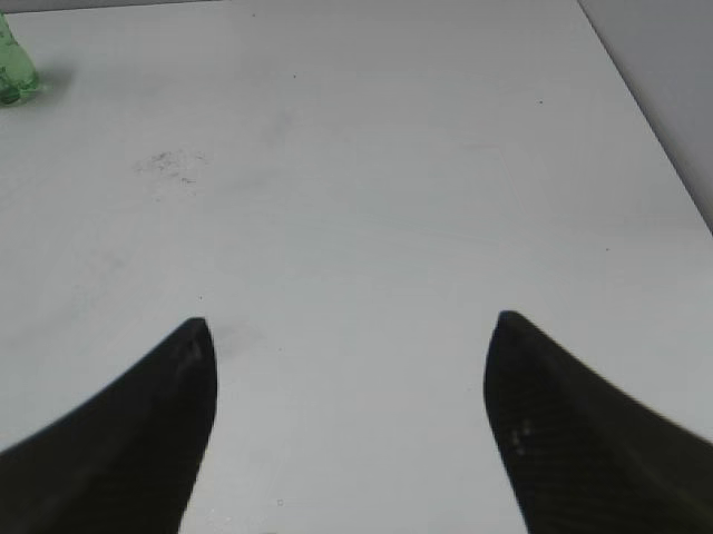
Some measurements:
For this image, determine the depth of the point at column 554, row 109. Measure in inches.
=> Roughly 20.0 inches
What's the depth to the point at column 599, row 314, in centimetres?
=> Roughly 37.8 centimetres
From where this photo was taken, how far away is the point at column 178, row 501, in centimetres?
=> Roughly 9.8 centimetres
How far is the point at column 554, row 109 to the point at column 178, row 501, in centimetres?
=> Roughly 49.4 centimetres
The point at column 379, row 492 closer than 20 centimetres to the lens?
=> No
